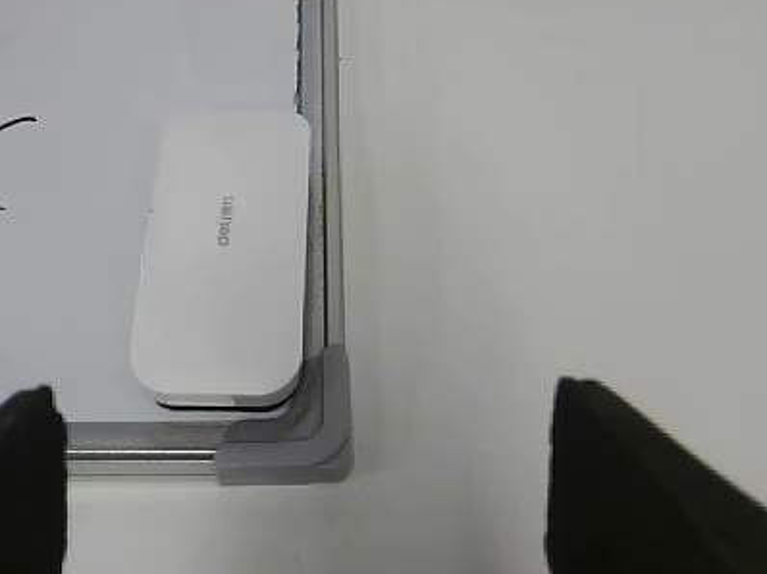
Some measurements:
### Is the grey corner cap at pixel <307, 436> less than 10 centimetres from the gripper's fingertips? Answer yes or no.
No.

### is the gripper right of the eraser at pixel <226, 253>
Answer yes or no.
Yes.

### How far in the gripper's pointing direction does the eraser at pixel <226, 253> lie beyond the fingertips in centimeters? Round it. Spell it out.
Twenty-three centimetres.

